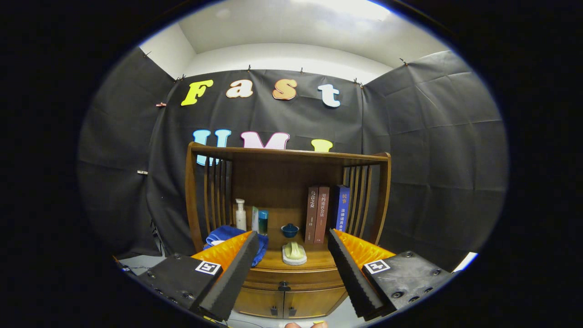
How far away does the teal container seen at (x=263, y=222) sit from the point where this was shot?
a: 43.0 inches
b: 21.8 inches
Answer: b
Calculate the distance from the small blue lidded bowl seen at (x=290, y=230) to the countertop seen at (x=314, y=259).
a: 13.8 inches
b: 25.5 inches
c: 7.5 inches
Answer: c
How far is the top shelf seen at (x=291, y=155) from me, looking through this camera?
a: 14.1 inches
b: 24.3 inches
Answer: a
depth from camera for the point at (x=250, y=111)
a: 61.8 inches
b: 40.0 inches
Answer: b
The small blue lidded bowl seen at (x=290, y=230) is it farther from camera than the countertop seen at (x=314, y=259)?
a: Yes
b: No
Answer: a
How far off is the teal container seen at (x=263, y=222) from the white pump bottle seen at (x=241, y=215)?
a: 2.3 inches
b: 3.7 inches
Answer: b
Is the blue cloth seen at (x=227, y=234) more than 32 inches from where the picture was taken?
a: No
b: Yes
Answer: a
